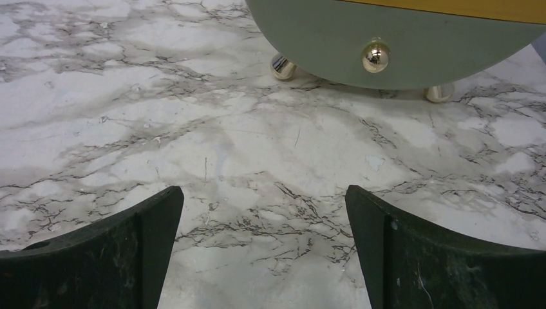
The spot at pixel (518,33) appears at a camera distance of 0.193 meters.
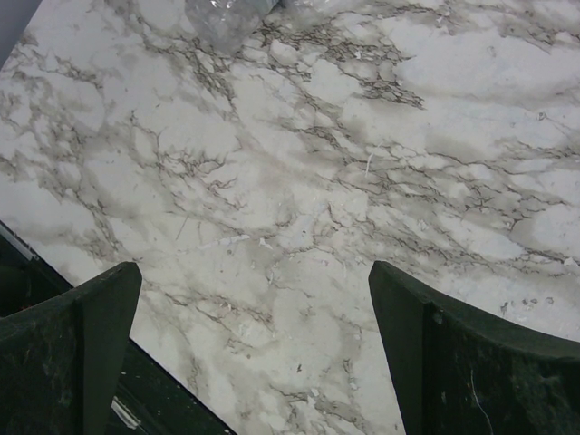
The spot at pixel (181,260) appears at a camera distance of 0.436 meters.
